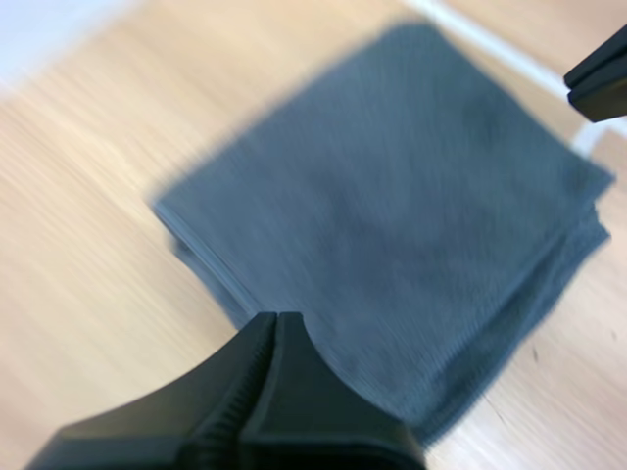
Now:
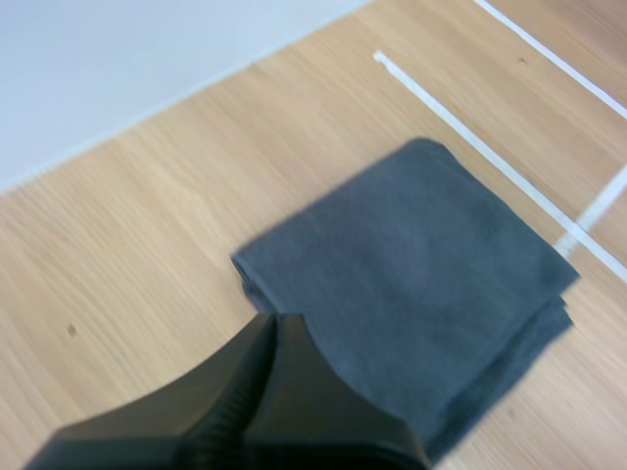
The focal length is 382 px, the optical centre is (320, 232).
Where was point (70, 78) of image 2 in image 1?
out of view
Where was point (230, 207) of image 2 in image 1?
[149, 150]
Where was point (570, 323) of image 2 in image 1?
[607, 234]
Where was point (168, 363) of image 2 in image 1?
[85, 348]
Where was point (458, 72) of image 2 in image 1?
out of view
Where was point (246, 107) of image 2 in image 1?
[160, 29]
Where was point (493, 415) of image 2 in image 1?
[510, 361]
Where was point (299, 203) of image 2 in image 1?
[234, 132]
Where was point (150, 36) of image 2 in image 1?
out of view
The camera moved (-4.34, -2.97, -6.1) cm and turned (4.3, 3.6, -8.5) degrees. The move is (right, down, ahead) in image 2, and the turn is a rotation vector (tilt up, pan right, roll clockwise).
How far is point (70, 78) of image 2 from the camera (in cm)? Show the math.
Match in image 1: out of view, so can't triangulate
Depth ~ 30.4 cm
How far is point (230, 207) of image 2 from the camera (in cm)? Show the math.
Match in image 1: (149, 150)
Lens distortion: small
With the camera's turn undone = (149, 150) rotated by (-4.3, -3.6, 8.5) degrees = (135, 151)
Shift in x = 135 - 230 = -95 px
Pixels from centre = 135 - 320 = -185 px
Depth = (focal length * move right - pixels from centre * move ahead) / shift = (382 * (-4.34) - (-185) * (-6.1)) / (-95) = (-1657.88 - 1128.5) / (-95) = -2786.38 / (-95) = 29.3 cm
